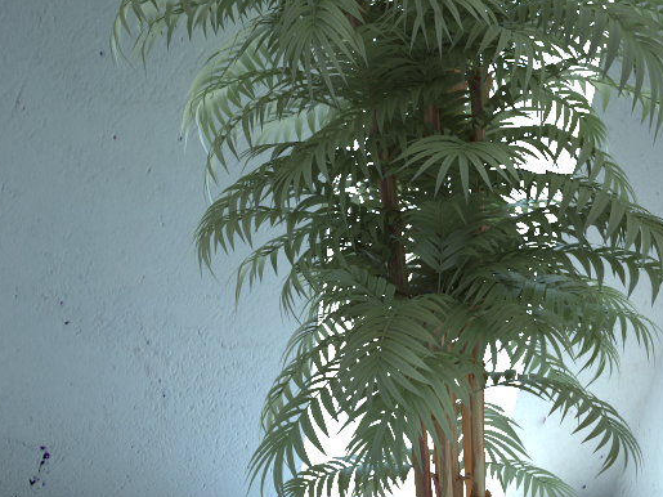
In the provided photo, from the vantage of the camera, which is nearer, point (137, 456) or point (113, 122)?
point (113, 122)

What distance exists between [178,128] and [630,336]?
5.22ft

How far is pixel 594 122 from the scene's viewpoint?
217cm

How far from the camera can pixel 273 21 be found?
2.00 m

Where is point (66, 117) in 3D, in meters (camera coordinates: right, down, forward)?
(-0.64, -0.32, 2.73)

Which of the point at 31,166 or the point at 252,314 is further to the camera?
the point at 252,314

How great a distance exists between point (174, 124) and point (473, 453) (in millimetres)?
1253

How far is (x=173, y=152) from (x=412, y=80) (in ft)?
3.54

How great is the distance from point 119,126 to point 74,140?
0.12 m

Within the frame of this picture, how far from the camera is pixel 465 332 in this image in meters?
1.77

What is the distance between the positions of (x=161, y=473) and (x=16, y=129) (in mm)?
1266

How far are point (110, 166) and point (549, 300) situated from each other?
4.63 ft

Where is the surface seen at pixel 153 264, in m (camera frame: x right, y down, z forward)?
(-0.48, 0.04, 3.03)

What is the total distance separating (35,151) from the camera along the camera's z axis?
2.76m

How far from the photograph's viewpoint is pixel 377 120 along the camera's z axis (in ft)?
5.91

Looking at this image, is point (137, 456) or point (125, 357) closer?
point (125, 357)

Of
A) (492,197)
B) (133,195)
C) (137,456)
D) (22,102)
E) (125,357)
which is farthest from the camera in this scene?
(137,456)

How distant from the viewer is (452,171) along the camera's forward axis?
1.87 meters

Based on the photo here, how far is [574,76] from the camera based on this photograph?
2035 millimetres

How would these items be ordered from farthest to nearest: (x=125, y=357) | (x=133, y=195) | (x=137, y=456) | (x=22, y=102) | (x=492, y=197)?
(x=137, y=456) → (x=125, y=357) → (x=133, y=195) → (x=22, y=102) → (x=492, y=197)

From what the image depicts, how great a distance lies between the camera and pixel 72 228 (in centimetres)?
291

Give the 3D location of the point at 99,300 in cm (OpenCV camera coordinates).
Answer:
(-63, 14, 306)

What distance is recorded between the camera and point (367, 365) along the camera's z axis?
154 centimetres
